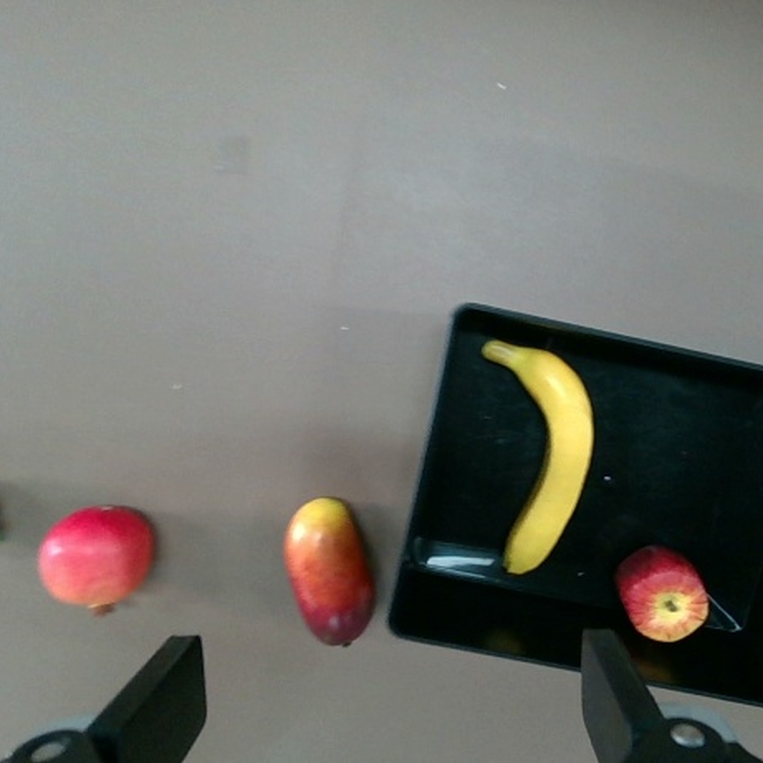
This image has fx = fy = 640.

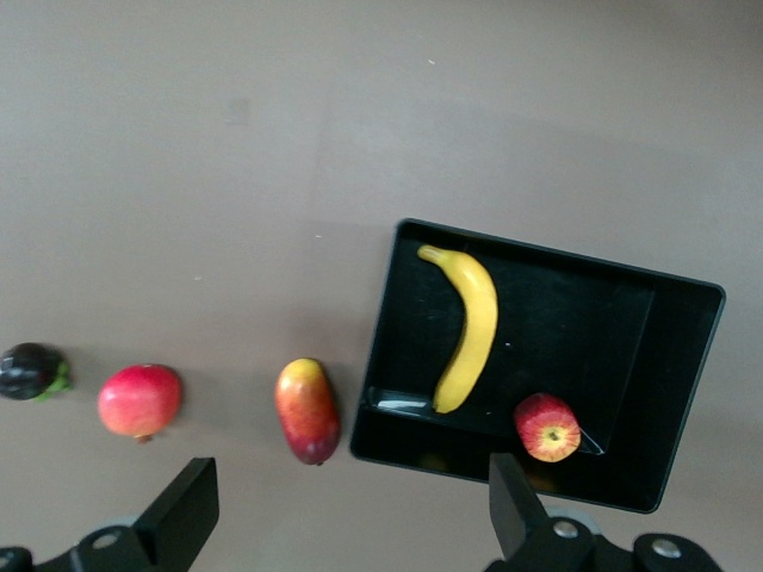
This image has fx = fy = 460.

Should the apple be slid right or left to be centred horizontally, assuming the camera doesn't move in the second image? left
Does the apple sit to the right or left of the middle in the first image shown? right
